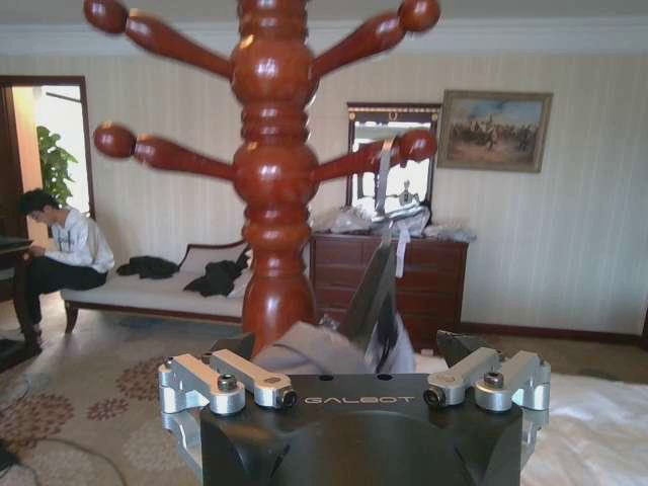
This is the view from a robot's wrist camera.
Input: Which has more distance from the camera: the surface at (633, 296) or the coat stand near (274, 172)?
[A] the surface at (633, 296) [B] the coat stand near (274, 172)
Output: A
Input: Please report the distance between the lens and the surface at (456, 112).
[A] 1.62 m [B] 3.22 m
Output: B
Input: Does the surface at (618, 245) lie beyond 6 m of the camera?
[A] Yes [B] No
Output: B
